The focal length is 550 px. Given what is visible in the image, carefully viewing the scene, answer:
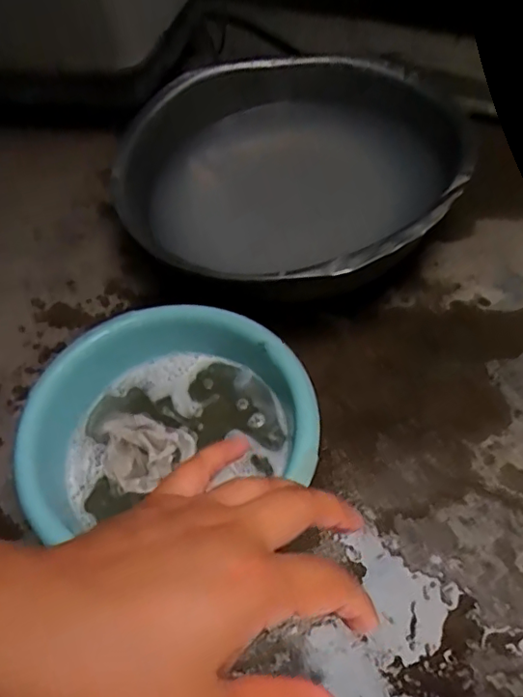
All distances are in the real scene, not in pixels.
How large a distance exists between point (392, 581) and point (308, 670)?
0.458 feet

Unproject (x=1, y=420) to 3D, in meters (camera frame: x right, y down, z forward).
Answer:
(-0.378, 0.104, 0.803)

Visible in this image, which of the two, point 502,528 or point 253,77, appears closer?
point 502,528

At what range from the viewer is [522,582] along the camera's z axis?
2.104ft

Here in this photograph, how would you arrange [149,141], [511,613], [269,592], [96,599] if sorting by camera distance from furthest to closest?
[149,141], [511,613], [269,592], [96,599]

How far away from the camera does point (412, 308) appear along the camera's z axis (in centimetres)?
87.0

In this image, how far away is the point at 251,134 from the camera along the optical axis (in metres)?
1.051

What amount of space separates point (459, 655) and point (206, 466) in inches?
20.67

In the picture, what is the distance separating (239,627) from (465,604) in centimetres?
55.7

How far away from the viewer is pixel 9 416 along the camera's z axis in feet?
2.645

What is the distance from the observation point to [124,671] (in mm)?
165

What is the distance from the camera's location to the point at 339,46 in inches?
54.77

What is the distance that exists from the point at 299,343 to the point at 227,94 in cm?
50.4

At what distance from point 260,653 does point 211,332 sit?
380 millimetres

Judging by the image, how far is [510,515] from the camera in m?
0.687

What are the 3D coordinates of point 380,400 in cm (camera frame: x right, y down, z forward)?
(17.1, 7.4, 79.2)

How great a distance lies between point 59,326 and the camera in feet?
2.964

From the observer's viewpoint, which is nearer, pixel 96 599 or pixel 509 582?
pixel 96 599

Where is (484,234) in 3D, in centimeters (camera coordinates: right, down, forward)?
(38.8, -19.8, 95.8)

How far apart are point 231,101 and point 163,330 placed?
54.4cm

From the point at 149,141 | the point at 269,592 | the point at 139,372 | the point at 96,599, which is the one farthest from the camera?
the point at 149,141

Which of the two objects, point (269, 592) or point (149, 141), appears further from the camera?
point (149, 141)

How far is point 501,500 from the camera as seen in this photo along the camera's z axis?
0.698 m
